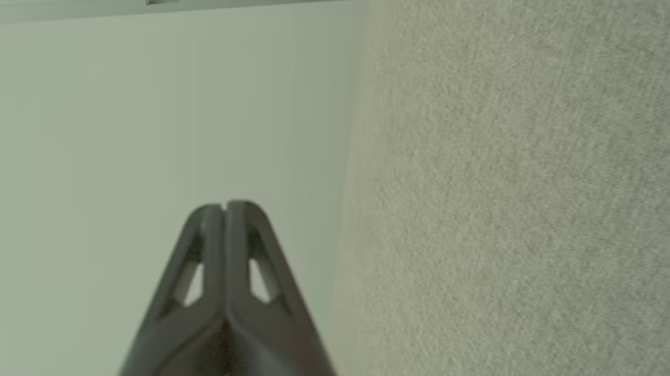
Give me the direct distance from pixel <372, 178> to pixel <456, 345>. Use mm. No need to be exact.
134 mm
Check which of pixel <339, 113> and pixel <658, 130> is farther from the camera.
pixel <339, 113>
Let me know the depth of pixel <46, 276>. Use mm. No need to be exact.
826 mm
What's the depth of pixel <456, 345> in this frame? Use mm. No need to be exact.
302 mm
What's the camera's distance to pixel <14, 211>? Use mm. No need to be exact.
753 mm
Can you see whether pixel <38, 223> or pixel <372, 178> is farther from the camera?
pixel <38, 223>
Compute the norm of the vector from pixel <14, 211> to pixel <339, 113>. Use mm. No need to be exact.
426 mm
